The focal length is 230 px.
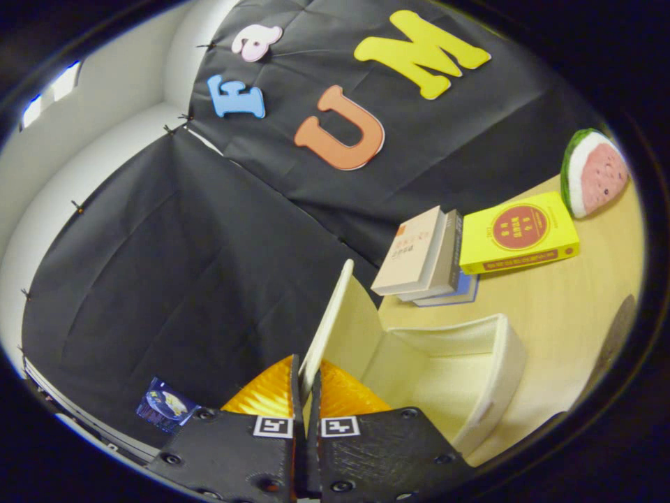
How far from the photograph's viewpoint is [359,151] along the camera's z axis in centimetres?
74.4

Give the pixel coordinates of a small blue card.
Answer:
(166, 405)

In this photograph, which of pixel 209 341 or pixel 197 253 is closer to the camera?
pixel 209 341

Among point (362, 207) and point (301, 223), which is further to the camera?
point (301, 223)

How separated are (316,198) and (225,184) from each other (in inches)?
20.05

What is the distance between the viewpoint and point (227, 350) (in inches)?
32.92

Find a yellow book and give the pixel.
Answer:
(518, 235)

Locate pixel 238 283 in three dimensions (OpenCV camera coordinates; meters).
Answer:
(-0.442, 0.168, 0.959)

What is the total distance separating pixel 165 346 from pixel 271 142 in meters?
1.18

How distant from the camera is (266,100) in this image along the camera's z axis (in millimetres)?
729

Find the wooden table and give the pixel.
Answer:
(557, 307)

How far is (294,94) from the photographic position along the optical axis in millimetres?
658

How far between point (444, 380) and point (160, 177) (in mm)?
1492

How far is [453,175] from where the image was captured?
63.2 centimetres

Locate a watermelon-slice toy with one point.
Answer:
(592, 171)

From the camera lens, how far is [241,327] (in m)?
0.91

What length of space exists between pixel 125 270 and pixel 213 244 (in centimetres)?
49.0

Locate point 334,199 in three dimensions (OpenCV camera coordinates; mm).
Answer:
(1, -250, 924)

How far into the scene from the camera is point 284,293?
0.99 metres

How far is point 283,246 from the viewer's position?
1.03 meters

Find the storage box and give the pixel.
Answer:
[491, 377]

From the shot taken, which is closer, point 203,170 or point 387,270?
point 387,270
